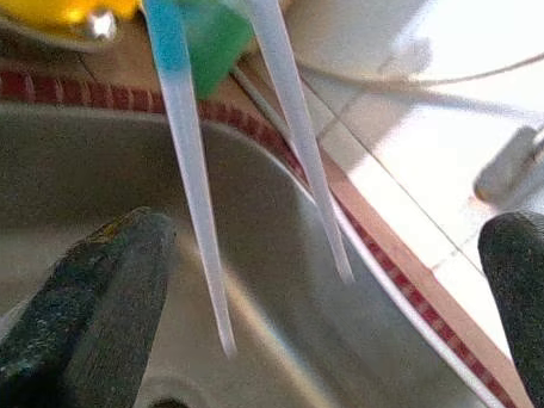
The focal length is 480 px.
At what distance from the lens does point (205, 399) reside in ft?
1.348

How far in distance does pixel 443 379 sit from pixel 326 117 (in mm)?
290

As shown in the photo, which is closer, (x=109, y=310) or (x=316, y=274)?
(x=109, y=310)

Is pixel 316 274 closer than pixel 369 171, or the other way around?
pixel 316 274

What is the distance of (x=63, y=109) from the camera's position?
0.309m

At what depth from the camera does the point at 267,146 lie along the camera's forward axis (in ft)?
1.547

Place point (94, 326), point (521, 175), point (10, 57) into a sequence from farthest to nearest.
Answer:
point (521, 175) → point (10, 57) → point (94, 326)

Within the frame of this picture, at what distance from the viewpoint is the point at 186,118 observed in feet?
0.341

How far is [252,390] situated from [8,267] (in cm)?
23.1

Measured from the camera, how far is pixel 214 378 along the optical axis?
1.410 ft

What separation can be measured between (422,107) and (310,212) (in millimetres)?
157

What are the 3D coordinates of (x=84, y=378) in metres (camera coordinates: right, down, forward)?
(-0.024, 0.022, 0.062)

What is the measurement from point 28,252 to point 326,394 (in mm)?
292

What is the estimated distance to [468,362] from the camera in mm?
399

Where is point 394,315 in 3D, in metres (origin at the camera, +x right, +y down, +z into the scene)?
(0.107, 0.097, 0.420)

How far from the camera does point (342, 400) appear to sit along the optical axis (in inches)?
17.89

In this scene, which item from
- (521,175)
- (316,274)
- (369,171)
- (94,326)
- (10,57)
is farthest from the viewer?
(369,171)

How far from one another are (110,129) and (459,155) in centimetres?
32.1

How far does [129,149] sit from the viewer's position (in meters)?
0.384

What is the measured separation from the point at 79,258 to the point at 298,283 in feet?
1.330

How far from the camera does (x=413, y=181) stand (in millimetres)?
491

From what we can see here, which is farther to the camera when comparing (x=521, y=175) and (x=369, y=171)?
(x=369, y=171)

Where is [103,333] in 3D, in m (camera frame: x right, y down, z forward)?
(-0.023, 0.018, 0.067)
